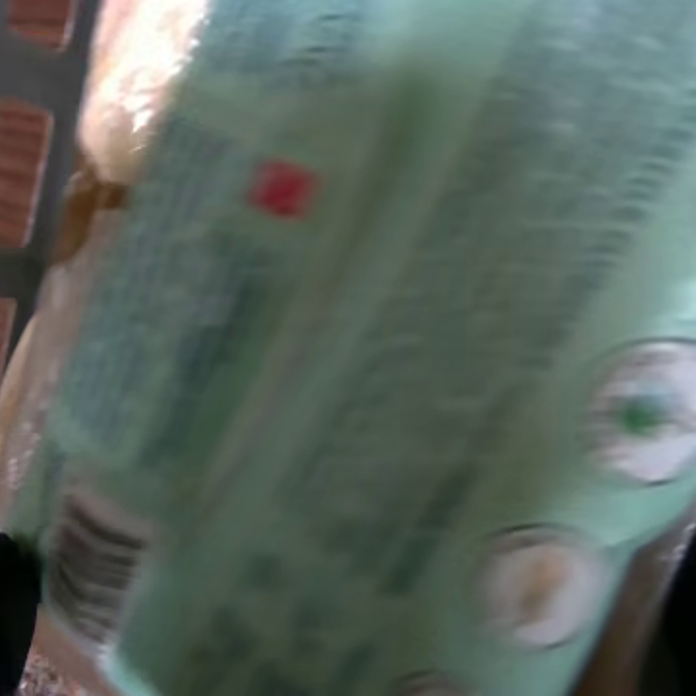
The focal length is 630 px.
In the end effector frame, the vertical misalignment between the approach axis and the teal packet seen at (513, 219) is 5.6 cm up.
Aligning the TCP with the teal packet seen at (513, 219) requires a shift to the right.
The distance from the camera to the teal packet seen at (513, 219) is 6.4 cm.
